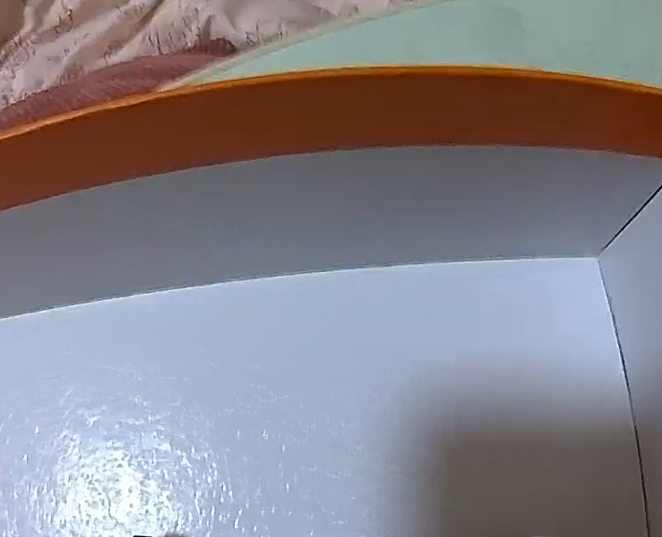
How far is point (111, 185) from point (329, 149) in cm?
4.0

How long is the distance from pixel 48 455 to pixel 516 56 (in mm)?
186

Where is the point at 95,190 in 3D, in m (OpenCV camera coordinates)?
(-0.044, -0.017, 0.097)

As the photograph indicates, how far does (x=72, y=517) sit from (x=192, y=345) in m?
0.051

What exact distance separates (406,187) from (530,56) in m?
0.104

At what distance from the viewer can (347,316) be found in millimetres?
130

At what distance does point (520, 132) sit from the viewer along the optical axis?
9.6 centimetres

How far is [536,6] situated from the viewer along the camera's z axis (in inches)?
7.36

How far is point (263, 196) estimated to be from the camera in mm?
107

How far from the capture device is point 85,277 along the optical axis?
12.1 cm

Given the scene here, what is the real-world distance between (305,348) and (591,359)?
71mm

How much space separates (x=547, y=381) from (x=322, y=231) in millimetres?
64

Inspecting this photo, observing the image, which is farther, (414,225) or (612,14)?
(612,14)

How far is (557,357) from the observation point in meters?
0.126

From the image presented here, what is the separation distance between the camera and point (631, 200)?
0.375 ft

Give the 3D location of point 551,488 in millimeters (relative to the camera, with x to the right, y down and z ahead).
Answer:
(53, 50, 115)

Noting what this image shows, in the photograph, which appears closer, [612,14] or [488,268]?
[488,268]

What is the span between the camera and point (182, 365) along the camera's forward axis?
0.125 metres

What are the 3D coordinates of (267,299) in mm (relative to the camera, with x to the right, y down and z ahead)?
(-15, 7, 131)

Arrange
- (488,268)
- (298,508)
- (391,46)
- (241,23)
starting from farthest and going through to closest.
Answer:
(241,23) → (391,46) → (488,268) → (298,508)

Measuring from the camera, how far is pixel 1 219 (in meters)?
0.097

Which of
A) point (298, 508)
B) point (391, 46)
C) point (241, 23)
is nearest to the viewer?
point (298, 508)
